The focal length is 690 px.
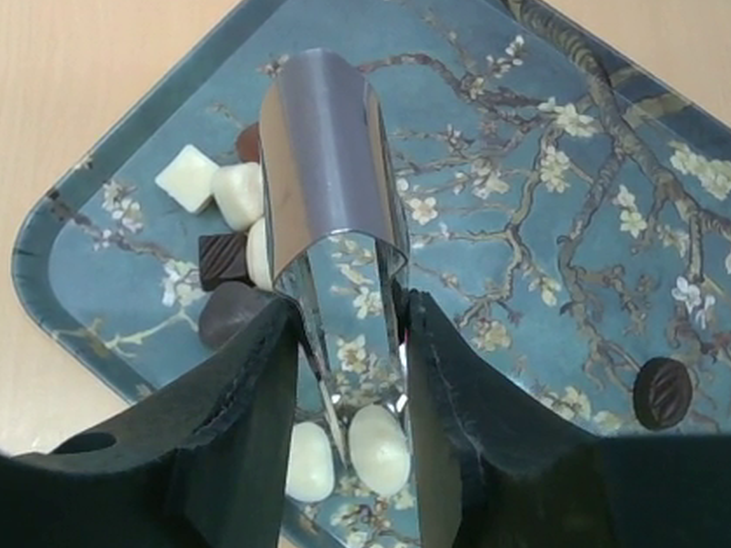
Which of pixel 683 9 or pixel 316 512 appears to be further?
pixel 683 9

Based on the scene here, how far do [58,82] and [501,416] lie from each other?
1.208 ft

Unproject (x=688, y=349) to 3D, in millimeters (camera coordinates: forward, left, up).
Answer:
(352, -165, -39)

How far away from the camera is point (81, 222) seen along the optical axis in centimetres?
35.3

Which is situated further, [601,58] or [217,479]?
[601,58]

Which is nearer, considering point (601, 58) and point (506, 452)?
point (506, 452)

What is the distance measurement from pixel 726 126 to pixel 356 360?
332 millimetres

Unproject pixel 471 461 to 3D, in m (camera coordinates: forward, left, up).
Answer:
(0.065, -0.010, -0.017)

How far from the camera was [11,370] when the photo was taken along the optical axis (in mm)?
337

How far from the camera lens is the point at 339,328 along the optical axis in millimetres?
129

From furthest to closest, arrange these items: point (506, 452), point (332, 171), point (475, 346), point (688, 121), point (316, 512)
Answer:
point (688, 121), point (475, 346), point (316, 512), point (332, 171), point (506, 452)

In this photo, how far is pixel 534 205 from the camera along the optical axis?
36.6cm

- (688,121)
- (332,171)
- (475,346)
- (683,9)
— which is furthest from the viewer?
(683,9)

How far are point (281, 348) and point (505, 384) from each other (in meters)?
0.041

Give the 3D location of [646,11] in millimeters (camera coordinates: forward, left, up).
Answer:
(409, -173, 162)

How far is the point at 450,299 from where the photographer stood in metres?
0.351

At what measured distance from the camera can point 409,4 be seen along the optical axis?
15.52 inches

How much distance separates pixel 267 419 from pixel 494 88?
12.57 inches

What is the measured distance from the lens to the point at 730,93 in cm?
39.8

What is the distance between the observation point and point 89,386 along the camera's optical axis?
337 millimetres

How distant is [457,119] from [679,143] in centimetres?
12.8

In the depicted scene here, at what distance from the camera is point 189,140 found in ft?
1.202
